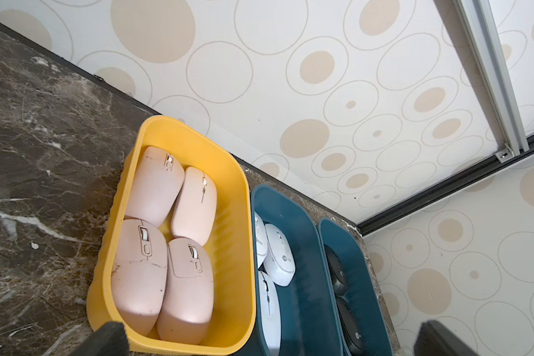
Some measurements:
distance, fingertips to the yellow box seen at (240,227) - 29.6 centimeters
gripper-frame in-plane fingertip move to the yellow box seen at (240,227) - left 3.9 centimeters / down 14.8 centimeters
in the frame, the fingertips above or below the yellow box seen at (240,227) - below
